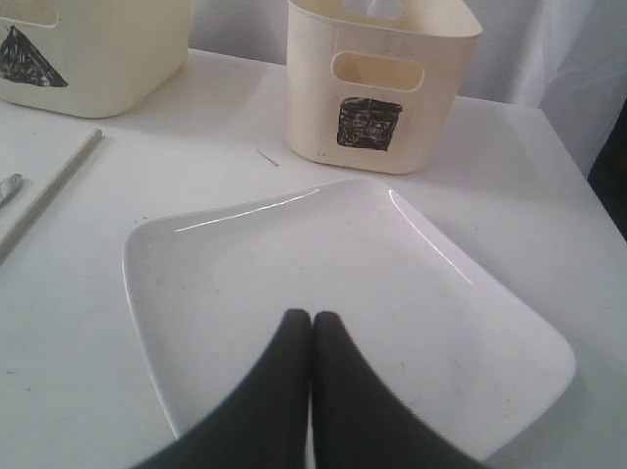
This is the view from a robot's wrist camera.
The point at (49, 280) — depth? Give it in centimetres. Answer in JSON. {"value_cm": 33.1}
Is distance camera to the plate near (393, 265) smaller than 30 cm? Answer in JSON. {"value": false}
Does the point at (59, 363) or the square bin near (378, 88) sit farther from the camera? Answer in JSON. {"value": "square bin near (378, 88)"}
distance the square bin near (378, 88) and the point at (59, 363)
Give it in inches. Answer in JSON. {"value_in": 11.6}
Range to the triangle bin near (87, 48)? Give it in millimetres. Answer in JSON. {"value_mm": 430}
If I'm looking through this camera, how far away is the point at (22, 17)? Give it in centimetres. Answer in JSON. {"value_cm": 42.6}
